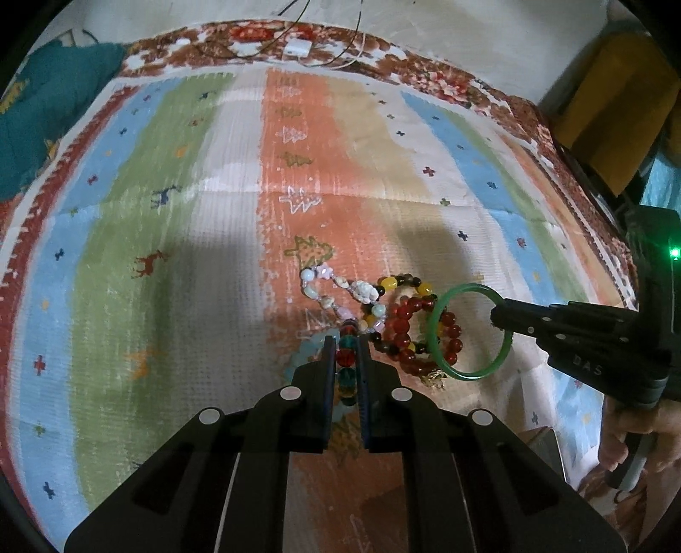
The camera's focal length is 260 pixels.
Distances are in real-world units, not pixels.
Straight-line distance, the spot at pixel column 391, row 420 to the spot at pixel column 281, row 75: 586 mm.
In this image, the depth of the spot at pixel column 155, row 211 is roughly 198 mm.
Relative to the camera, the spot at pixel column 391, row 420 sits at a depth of 69 mm.
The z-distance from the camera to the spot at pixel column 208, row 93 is 320 mm.
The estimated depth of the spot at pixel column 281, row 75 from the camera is 401 mm.
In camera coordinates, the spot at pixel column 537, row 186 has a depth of 519 mm.
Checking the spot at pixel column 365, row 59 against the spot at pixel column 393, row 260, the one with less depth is the spot at pixel column 393, row 260.
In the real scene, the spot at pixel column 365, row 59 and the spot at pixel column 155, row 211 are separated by 713 mm, point to point.
